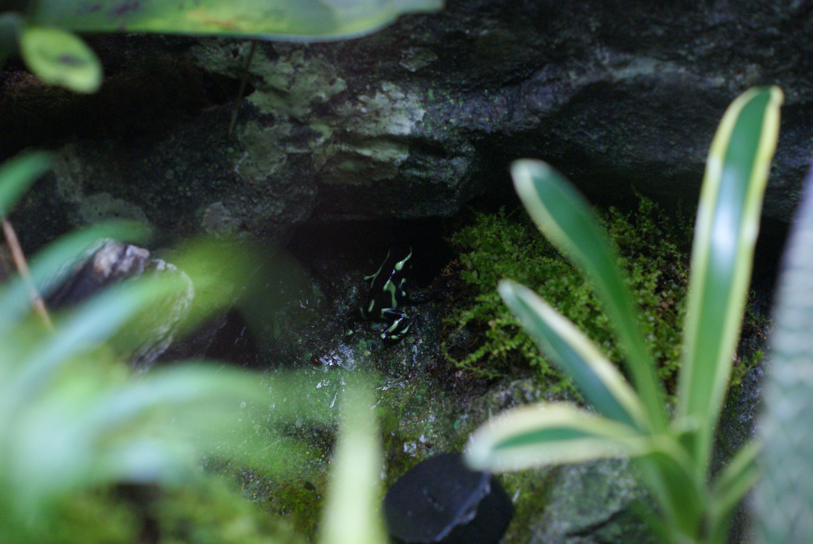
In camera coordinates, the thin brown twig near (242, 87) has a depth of 8.9 inches.
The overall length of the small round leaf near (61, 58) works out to 1.0 inches.
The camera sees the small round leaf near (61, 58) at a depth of 6.4 inches.
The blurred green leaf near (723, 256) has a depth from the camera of 5.9 inches.
